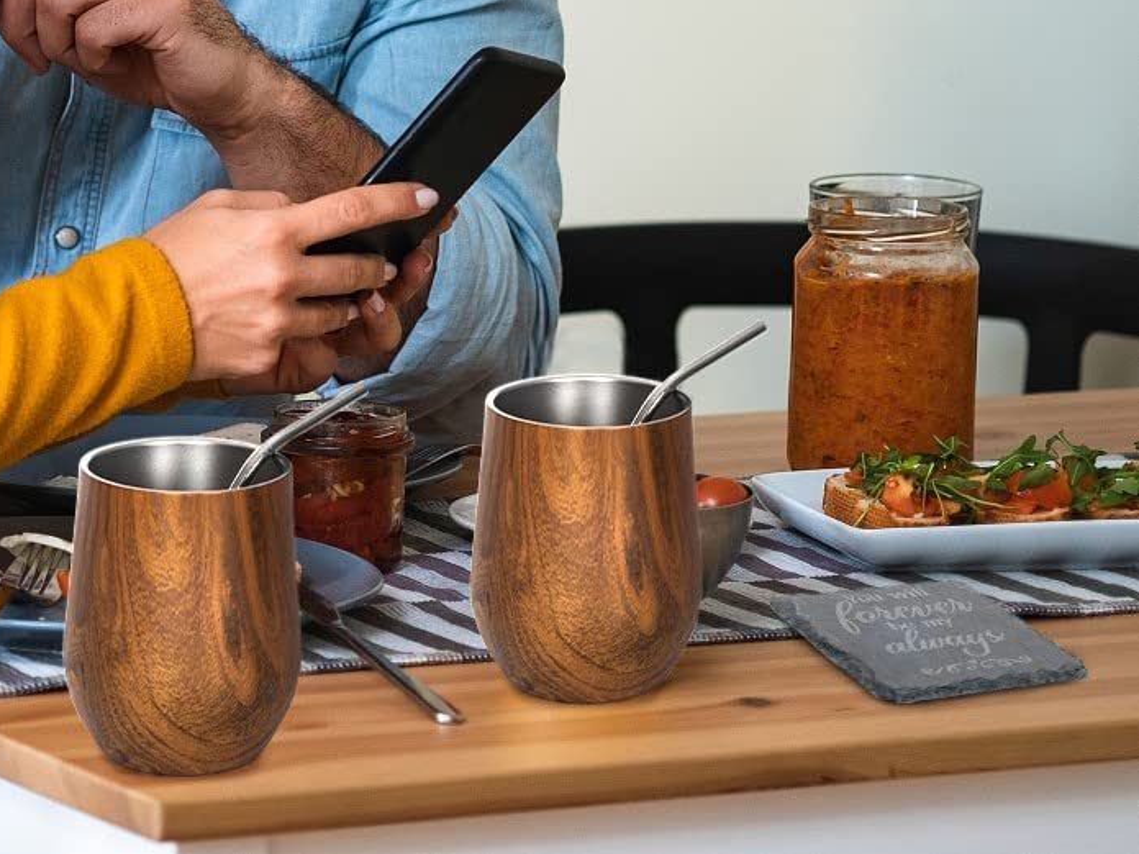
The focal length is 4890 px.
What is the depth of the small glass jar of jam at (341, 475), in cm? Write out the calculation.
Edge pixels: (384, 405), (384, 573)
Physical size ≈ 6.6 cm
Size in pixels = 573 - 405 = 168 px
Distance = focal length * physical size / size in pixels = 4890 * 6.6 / 168 = 192.1 cm
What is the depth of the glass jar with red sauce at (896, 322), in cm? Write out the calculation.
Edge pixels: (855, 175), (846, 466)
Physical size ≈ 12.1 cm
Size in pixels = sqrt((855 - 846)^2 + (466 - 175)^2) = 291 px
Distance = focal length * physical size / size in pixels = 4890 * 12.1 / 291 = 203.3 cm
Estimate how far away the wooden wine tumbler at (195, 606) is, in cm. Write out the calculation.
Edge pixels: (181, 438), (181, 776)
Physical size ≈ 11.5 cm
Size in pixels = 776 - 438 = 338 px
Distance = focal length * physical size / size in pixels = 4890 * 11.5 / 338 = 166.4 cm
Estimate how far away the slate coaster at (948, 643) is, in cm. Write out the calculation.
Edge pixels: (774, 602), (1085, 677)
Physical size ≈ 11.7 cm
Size in pixels = sqrt((1085 - 774)^2 + (677 - 602)^2) = 320 px
Distance = focal length * physical size / size in pixels = 4890 * 11.7 / 320 = 178.8 cm
